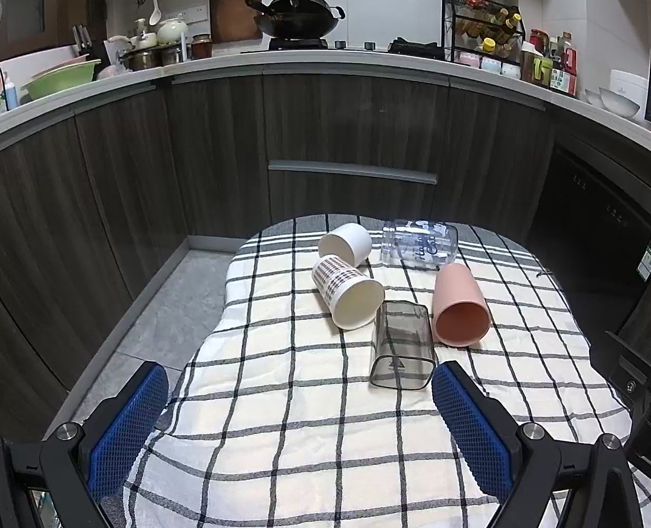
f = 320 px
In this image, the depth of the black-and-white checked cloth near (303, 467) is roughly 10.3 inches.
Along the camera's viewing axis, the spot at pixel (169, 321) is 41.7 inches out.
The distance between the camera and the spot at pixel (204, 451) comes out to 10.2 inches.
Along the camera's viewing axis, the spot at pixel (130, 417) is 2.8 inches out.
